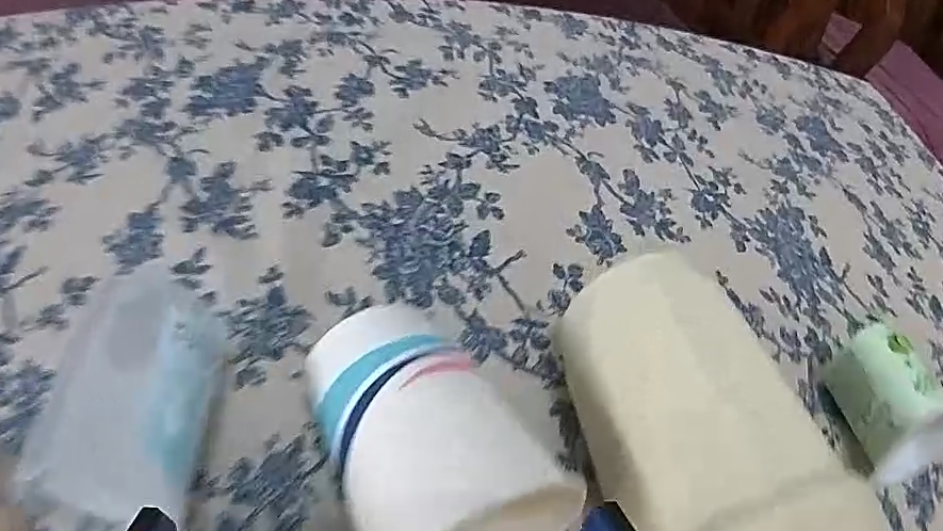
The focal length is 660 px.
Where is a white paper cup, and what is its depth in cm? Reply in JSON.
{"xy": [450, 493], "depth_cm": 16.6}
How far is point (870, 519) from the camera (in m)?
0.142
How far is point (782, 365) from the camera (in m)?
0.287
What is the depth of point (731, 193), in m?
0.368
